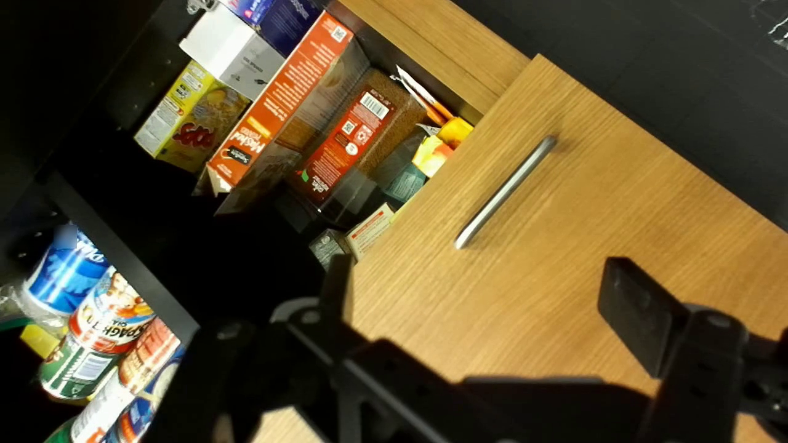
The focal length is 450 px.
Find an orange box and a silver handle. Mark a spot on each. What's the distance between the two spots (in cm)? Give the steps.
Orange box: pixel (277, 131), depth: about 48.7 cm
Silver handle: pixel (543, 149), depth: about 29.6 cm
Gap across the image: about 22.9 cm
Depth gap = 48.7 - 29.6 = 19.1 cm
Total distance = sqrt(gap across the image^2 + depth gap^2) = sqrt(22.9^2 + 19.1^2) = 29.8 cm
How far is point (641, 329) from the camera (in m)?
0.134
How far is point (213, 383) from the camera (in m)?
0.089
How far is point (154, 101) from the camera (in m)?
0.508
